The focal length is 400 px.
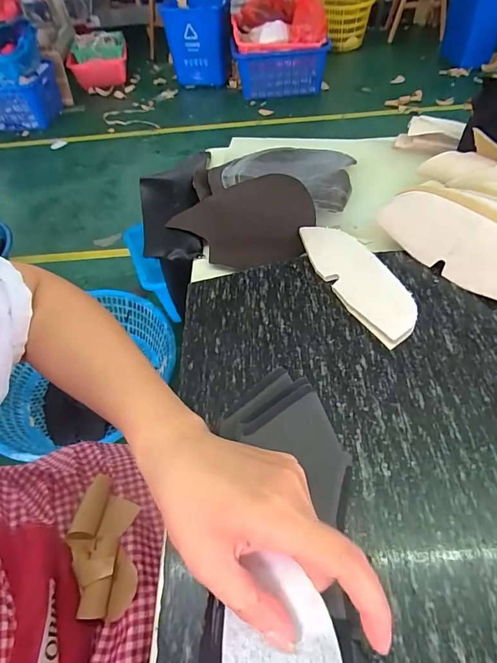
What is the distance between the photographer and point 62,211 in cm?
197.7

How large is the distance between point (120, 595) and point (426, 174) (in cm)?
52.7

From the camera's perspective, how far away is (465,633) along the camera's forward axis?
0.753ft

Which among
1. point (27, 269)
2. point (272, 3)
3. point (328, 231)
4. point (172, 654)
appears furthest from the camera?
point (272, 3)

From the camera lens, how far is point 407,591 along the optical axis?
0.24m

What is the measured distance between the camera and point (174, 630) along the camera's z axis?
0.24 metres

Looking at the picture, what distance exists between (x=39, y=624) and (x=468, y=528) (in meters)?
0.33

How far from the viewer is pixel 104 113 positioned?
8.022 feet

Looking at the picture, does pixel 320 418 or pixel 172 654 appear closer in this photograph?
pixel 172 654

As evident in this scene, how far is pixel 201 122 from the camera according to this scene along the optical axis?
2.39 meters

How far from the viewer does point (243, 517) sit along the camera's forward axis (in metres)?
0.20

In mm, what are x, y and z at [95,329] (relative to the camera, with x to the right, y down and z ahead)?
(-120, -4, 319)

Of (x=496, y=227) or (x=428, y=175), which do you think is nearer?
(x=496, y=227)

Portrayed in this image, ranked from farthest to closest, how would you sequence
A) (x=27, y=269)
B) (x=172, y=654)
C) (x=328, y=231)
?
(x=328, y=231) > (x=27, y=269) > (x=172, y=654)

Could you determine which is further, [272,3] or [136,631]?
[272,3]

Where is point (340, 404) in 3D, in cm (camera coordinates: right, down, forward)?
(7.2, 5.5, 31.6)

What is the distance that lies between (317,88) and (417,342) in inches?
105.69

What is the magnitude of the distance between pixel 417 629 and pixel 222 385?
196 mm

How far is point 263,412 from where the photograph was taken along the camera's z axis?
29.9cm

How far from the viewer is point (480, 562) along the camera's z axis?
0.25 meters

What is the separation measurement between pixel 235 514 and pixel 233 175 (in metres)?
0.41

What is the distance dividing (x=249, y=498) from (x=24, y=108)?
9.336ft

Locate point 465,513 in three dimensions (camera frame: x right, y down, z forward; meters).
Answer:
(0.140, 0.115, 0.265)
